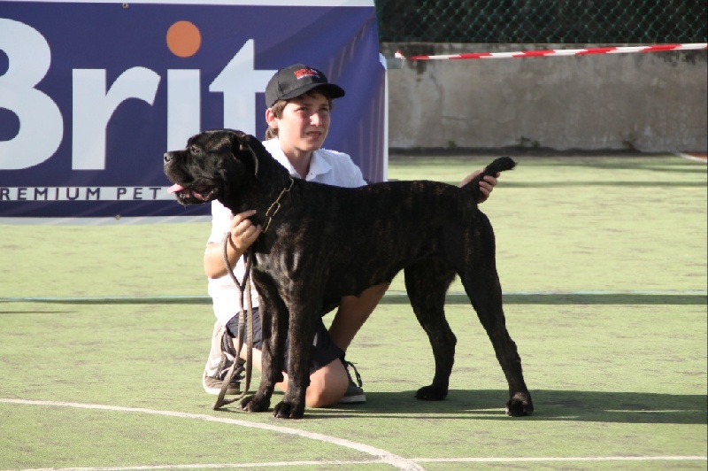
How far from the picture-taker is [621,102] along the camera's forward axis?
39.4 meters

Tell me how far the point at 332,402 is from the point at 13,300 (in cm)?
521

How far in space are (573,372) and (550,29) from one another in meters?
27.2

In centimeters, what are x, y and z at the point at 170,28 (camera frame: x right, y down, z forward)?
(-110, -123, 1543)

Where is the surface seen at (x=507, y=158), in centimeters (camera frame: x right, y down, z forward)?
(63, -31, 1058)

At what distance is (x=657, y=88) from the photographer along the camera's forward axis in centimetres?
3941

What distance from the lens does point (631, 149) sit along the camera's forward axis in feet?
130

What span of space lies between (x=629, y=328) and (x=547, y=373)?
2189 mm

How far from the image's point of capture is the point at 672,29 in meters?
39.0

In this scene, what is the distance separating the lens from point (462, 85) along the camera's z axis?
39125 millimetres

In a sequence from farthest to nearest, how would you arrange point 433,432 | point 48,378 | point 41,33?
point 41,33
point 48,378
point 433,432

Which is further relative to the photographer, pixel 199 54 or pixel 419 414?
pixel 199 54

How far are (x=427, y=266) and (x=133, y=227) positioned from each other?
11440 mm

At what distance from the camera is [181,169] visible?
9.64m

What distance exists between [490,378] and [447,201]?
1.55 m

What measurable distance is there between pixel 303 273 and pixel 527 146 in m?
29.8

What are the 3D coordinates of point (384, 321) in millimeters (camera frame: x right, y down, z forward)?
(170, 480, 14383)

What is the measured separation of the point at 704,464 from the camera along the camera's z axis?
8.00 m

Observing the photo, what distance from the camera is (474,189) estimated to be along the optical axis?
10.5 meters

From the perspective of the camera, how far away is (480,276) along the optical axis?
1025 centimetres

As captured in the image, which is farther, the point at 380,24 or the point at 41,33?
the point at 380,24

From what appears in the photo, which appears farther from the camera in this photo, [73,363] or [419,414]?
[73,363]

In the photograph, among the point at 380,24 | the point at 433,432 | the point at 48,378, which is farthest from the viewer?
the point at 380,24
